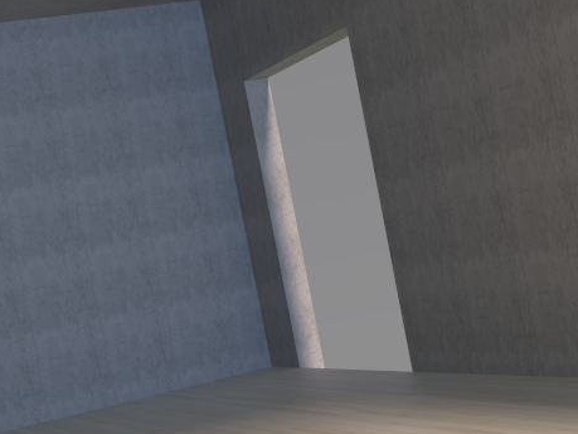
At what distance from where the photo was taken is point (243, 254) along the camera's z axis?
8.33 meters

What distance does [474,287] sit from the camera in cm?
602

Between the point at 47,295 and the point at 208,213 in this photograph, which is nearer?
the point at 47,295

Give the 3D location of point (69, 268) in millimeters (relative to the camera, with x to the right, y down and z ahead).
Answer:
(-1531, 352, 7717)

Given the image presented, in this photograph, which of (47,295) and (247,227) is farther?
(247,227)

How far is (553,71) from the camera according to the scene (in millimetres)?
5266

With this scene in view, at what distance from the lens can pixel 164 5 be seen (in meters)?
8.25

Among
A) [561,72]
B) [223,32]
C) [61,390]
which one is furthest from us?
[223,32]

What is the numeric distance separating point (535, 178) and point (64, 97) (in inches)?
145

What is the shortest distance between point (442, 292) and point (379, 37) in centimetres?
146

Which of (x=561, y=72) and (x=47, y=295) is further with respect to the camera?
(x=47, y=295)

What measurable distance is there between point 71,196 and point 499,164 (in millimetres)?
3297

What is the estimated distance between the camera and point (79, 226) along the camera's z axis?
7780 mm

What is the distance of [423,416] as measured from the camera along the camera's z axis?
16.8 feet

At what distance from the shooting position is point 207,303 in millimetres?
8157

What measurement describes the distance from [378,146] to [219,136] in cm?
203

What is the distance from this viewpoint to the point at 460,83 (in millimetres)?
5862

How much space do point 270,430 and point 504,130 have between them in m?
1.85

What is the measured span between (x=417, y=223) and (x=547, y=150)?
45.7 inches

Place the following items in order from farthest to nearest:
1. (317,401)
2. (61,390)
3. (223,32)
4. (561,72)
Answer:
(223,32), (61,390), (317,401), (561,72)

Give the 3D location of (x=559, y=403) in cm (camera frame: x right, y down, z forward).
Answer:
(114, 79, 487)

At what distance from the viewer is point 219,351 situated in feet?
26.8

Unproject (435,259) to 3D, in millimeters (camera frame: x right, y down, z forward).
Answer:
(796, 237, 6289)
